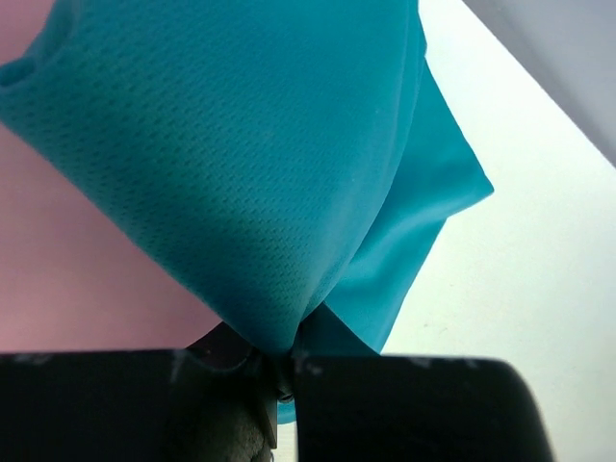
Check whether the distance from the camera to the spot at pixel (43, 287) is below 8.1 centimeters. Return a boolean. False
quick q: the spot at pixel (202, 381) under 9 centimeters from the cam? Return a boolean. True
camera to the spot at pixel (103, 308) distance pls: 16.3 centimeters.
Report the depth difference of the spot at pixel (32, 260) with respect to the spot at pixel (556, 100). -16.8 centimeters.
